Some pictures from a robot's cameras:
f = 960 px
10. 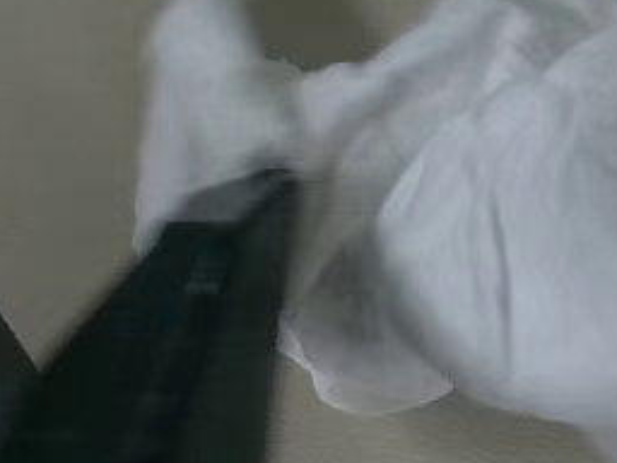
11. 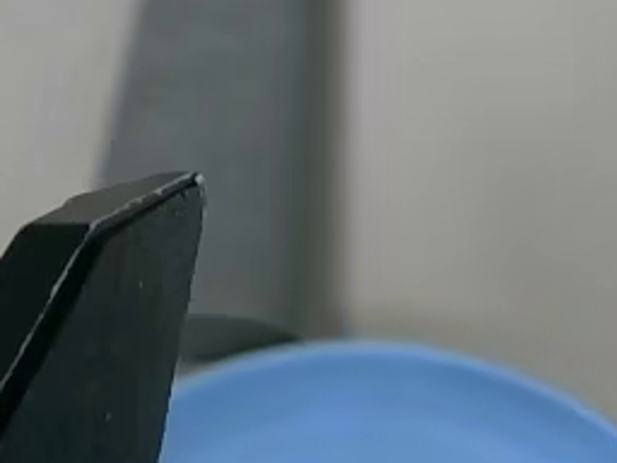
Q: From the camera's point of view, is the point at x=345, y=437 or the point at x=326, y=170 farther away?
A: The farther one is the point at x=326, y=170.
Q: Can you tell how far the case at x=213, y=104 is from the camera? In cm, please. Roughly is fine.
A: It's roughly 27 cm from the lens.
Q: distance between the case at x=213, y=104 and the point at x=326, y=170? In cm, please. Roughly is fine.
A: Somewhere around 4 cm.
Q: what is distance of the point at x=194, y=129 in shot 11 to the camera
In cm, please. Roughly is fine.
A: That's 27 cm.
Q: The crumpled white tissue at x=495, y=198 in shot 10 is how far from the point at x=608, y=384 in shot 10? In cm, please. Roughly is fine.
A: About 2 cm apart.
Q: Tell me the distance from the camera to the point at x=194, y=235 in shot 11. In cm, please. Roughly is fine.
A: Maybe 10 cm.
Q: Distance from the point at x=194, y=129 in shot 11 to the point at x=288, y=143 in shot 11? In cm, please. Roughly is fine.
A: Roughly 3 cm in a straight line.
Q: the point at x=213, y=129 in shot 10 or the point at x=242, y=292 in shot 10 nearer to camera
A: The point at x=242, y=292 in shot 10 is closest.
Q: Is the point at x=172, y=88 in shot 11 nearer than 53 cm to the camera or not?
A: yep
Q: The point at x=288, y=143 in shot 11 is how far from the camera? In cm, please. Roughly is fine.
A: About 26 cm from the camera.
